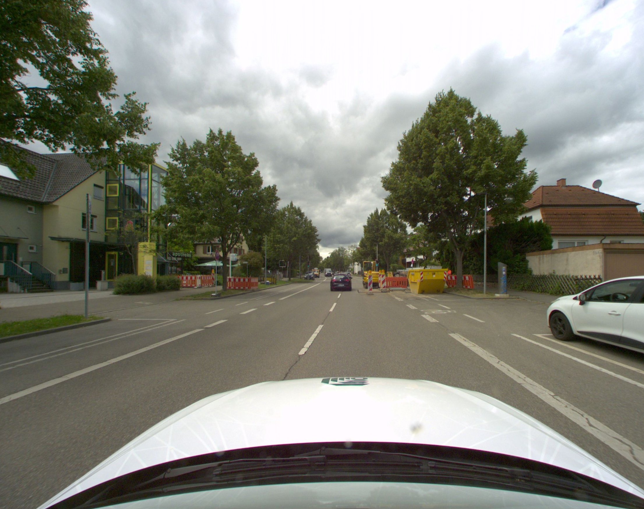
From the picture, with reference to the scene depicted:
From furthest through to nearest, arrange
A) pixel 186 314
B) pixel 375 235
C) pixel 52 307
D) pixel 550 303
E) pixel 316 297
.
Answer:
pixel 375 235
pixel 316 297
pixel 52 307
pixel 186 314
pixel 550 303

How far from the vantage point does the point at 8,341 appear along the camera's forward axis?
7160mm

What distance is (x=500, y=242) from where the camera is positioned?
18977 millimetres

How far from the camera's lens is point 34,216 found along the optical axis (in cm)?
2154

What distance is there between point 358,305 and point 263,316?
186 inches

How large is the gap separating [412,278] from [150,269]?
1832 centimetres

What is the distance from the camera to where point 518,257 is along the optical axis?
730 inches

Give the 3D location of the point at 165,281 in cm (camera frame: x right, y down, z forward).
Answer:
(-1109, 198, 2098)

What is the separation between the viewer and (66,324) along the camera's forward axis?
29.3 ft

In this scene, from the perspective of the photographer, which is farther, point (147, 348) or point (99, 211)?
point (99, 211)

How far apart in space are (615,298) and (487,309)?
5947 millimetres

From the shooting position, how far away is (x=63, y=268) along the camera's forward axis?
868 inches

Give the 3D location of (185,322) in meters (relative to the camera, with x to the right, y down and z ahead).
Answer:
(-4.40, 2.20, 9.44)

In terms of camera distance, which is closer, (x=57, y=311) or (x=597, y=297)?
(x=597, y=297)

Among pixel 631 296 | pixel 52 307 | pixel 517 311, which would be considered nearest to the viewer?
pixel 631 296

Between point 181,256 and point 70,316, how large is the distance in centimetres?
2276

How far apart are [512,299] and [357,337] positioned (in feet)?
38.2

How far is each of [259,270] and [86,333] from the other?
34372mm

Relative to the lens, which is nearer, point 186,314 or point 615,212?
point 186,314

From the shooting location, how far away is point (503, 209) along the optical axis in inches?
715

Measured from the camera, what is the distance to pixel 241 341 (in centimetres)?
651

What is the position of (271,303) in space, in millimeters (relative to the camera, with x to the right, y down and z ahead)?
(-2549, 2499, 14626)

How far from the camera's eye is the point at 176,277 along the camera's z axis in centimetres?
2546
